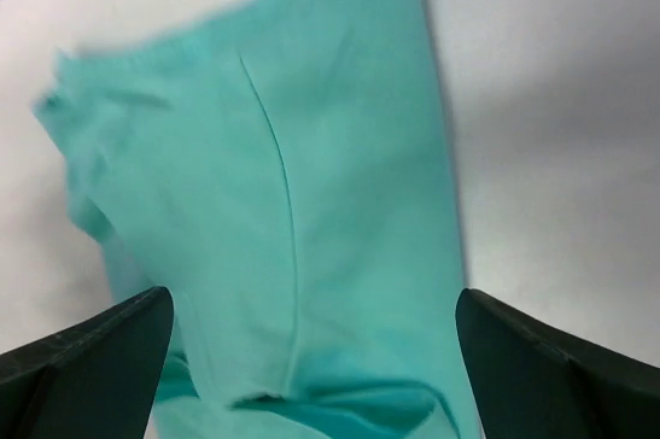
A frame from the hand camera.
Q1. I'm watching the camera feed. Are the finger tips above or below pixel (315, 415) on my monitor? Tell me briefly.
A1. The finger tips appear above pixel (315, 415) in the 2D image.

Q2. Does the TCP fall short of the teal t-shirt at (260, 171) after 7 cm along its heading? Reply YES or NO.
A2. YES

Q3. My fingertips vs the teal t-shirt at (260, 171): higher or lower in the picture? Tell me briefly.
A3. The fingertips are lower in the picture.

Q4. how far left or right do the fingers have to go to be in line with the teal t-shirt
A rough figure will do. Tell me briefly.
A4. It comes to 3 cm left.

